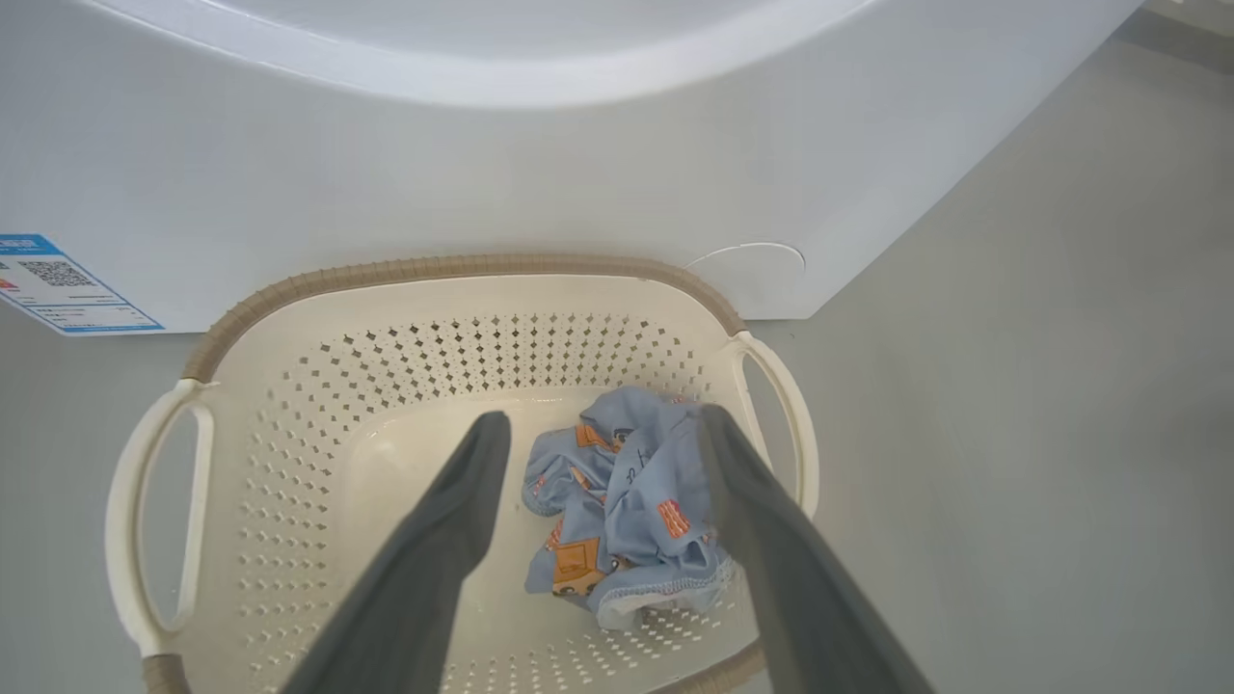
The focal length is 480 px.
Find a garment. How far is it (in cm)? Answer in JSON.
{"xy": [628, 502], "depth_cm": 26.8}
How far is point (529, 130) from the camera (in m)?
0.22
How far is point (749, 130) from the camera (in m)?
0.24
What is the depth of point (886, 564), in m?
0.38
